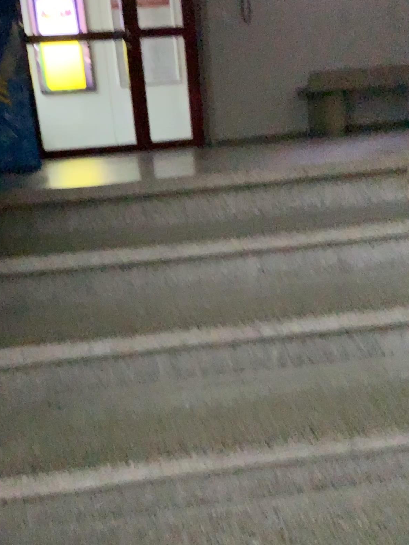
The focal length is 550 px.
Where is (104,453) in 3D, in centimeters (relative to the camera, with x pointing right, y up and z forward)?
(-22, -39, 118)

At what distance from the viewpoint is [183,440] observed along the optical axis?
1.18 meters

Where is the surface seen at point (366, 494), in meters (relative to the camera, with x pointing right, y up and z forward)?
(0.36, -0.49, 1.20)

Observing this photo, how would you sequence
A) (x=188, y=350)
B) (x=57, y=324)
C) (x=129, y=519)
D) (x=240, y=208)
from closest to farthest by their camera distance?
(x=129, y=519), (x=188, y=350), (x=57, y=324), (x=240, y=208)

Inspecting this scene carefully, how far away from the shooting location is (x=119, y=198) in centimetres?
193

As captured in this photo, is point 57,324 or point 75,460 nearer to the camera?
point 75,460

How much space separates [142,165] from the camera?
7.16ft

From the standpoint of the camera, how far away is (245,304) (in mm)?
1574

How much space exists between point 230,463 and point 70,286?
79 centimetres

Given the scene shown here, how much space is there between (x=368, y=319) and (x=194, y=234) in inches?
24.8

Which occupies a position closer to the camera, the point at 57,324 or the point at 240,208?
the point at 57,324

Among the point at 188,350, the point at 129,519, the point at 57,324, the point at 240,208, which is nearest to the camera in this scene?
the point at 129,519

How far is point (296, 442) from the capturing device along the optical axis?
1183 mm

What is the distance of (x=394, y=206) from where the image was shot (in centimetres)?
183

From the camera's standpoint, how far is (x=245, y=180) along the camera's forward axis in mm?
1901

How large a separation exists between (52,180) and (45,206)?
33.8 inches

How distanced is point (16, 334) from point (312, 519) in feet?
2.94

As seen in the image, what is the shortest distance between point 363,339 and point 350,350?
5cm

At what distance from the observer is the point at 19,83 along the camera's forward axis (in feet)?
10.6

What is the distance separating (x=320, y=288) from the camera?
1.59 m

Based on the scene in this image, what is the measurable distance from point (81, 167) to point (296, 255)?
4.70 ft

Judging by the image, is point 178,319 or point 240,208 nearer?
point 178,319

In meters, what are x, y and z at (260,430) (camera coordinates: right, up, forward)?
(0.13, -0.35, 1.21)
